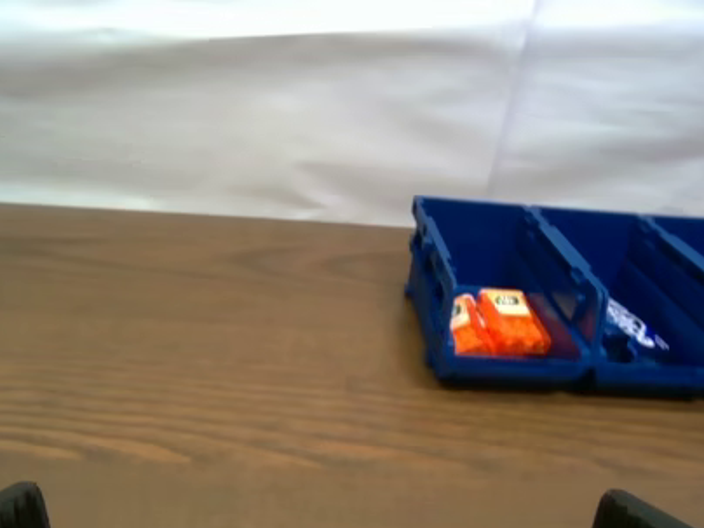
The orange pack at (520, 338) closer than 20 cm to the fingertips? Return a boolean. false
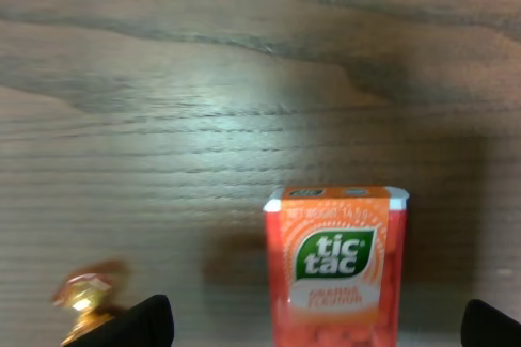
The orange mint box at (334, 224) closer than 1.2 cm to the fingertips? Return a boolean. false
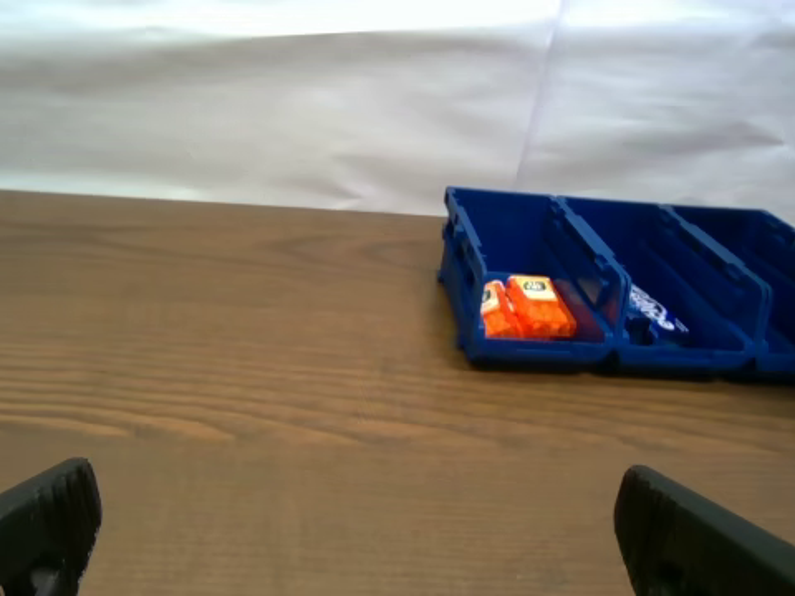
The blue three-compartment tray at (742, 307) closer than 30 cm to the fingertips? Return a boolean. false
